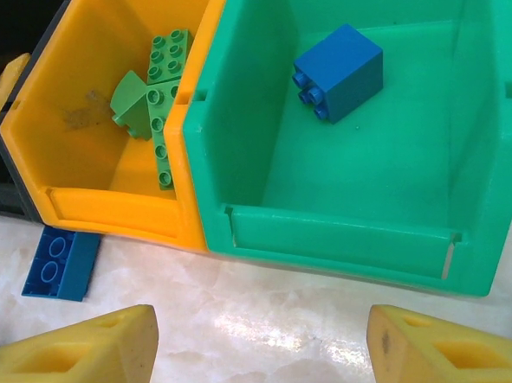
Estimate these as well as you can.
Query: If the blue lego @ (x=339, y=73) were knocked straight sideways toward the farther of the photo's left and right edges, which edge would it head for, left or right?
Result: left
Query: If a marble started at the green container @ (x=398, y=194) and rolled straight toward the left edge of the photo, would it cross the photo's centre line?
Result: yes
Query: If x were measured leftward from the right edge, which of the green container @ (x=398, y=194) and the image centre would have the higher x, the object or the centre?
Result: the centre
